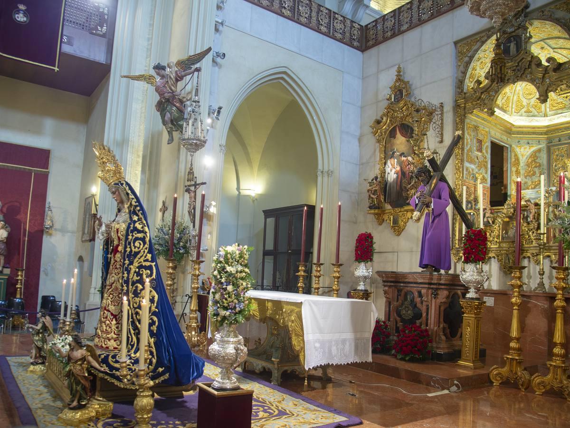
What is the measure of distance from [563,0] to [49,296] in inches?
494

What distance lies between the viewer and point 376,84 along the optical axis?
1174cm

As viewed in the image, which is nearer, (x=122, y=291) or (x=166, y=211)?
(x=122, y=291)

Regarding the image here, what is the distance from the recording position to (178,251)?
8.23 metres

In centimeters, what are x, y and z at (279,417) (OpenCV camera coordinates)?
(-5, 168, 408)

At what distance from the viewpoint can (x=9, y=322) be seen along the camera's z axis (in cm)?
996

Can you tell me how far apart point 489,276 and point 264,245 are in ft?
21.2

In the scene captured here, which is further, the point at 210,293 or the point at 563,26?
the point at 563,26

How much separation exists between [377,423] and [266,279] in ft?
32.1

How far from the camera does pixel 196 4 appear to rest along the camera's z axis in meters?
9.09

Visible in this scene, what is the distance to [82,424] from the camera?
140 inches

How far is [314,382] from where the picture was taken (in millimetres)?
5757

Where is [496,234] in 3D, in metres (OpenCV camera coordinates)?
(4.02, 0.39, 9.50)

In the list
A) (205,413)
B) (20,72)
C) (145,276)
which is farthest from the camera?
(20,72)

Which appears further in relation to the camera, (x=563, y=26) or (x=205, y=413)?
(x=563, y=26)

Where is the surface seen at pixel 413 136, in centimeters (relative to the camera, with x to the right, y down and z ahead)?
(270, -163, 1047)

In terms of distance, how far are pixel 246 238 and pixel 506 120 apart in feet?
26.7

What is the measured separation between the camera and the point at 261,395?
4.78 m

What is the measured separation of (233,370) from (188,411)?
1.96 metres

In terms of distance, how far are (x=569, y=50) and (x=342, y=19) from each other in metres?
4.98

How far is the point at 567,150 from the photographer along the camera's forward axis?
10.5m

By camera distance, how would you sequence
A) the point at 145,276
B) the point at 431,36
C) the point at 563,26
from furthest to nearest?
the point at 431,36 > the point at 563,26 > the point at 145,276

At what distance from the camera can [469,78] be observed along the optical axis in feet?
32.7
